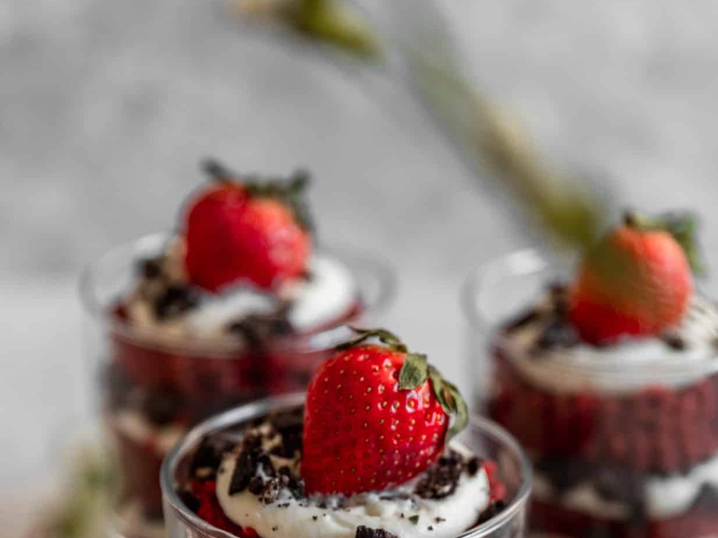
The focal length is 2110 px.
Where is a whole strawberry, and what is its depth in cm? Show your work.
Pixel: (376, 417)
Edge pixels: (306, 483), (430, 364)
Size in the image = sqrt((430 - 306)^2 + (483 - 364)^2) = 172 px
True size: about 3.6 cm
Distance = focal length * true size / size in the image = 2110 * 3.6 / 172 = 44.2 cm
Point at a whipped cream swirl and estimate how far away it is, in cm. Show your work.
Pixel: (355, 513)
Edge pixels: (217, 501), (489, 503)
Size in the image = sqrt((489 - 217)^2 + (503 - 501)^2) = 272 px
True size: about 5.7 cm
Distance = focal length * true size / size in the image = 2110 * 5.7 / 272 = 44.2 cm
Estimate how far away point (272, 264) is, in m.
0.56
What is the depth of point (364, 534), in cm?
43.5
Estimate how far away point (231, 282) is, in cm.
56.3
